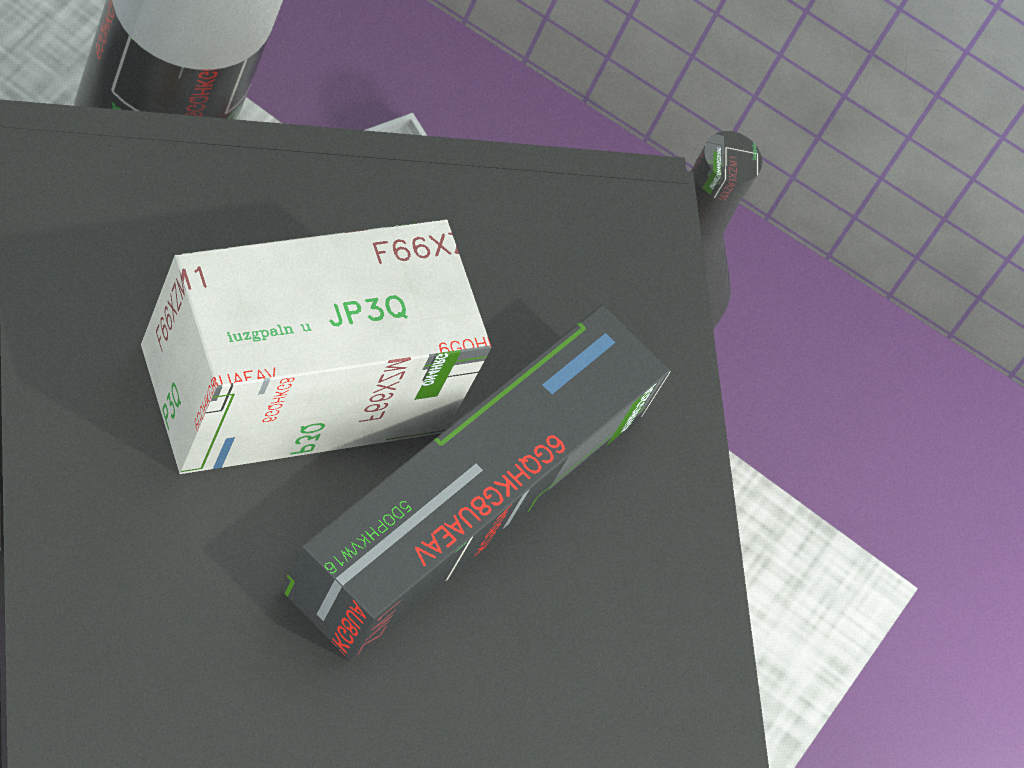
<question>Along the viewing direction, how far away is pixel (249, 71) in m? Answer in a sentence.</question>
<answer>From the lens, pixel (249, 71) is about 1.91 m away.</answer>
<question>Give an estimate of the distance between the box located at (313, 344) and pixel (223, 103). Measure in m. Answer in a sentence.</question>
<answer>The actual distance between the box located at (313, 344) and pixel (223, 103) is close to 0.48 m.</answer>
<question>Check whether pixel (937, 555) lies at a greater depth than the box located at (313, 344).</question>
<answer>Yes.</answer>
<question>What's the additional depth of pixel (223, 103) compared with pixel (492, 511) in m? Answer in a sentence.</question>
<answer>From the camera, pixel (223, 103) is more distant than pixel (492, 511) by 0.43 m.</answer>
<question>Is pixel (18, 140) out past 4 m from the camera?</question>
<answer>No.</answer>
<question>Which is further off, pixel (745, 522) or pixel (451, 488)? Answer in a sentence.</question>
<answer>Between pixel (745, 522) and pixel (451, 488), the greater distance from the camera belongs to pixel (745, 522).</answer>
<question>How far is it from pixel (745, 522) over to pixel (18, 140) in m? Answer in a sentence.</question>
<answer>A string stretched from pixel (745, 522) to pixel (18, 140) would measure 0.60 m.</answer>
